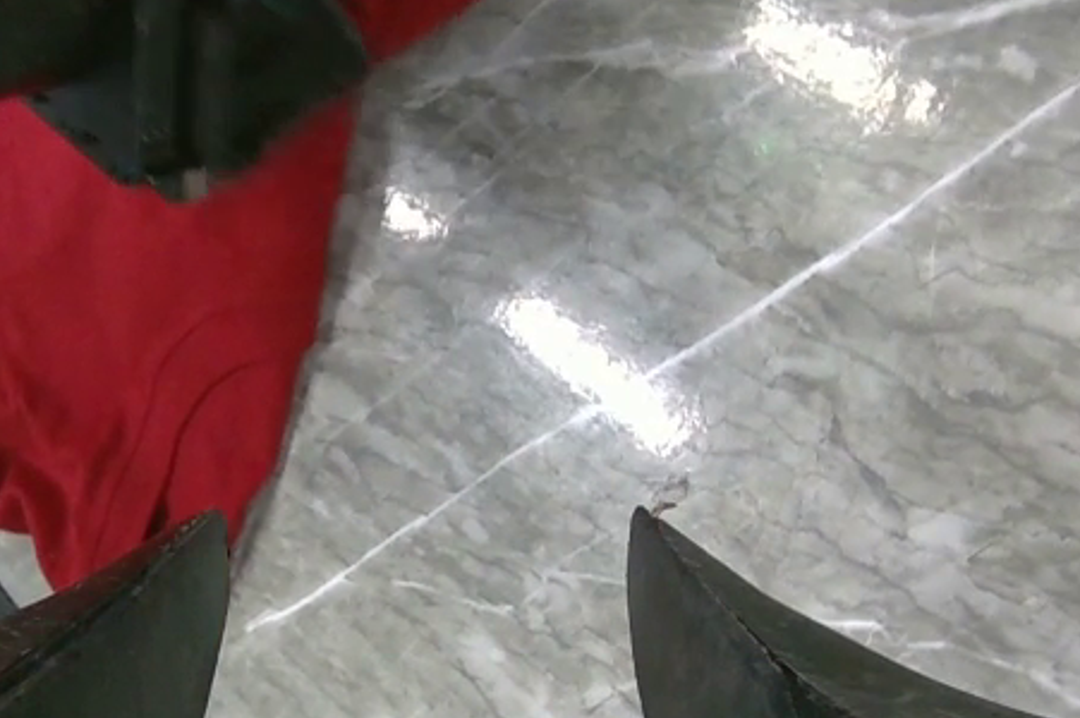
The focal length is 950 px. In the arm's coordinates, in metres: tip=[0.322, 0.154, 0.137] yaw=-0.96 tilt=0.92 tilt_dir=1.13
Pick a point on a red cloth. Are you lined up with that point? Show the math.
Red cloth: at (80, 350)
Where the gripper would land, going straight down: (700, 445)
Gap right in the image ≈ -0.242 m
Gap up in the image ≈ 0.022 m
Image right, in the arm's axes = (cos(yaw), sin(yaw)) = (cos(-0.96), sin(-0.96)) = (0.574, -0.819)
Image up, in the arm's axes = (-sin(yaw), cos(yaw)) = (0.819, 0.574)
Move = gap right * image right + gap up * image up = -0.242 * (0.574, -0.819) + 0.022 * (0.819, 0.574) = (-0.121, 0.211) m
Goal = tip + move = (0.322, 0.154) + (-0.121, 0.211) = (0.201, 0.365) m
Distance to move = sqrt((-0.121)^2 + 0.211^2) = 0.243 m
Lined up (within 0.02 m)? 0.243 >= 0.02, so no
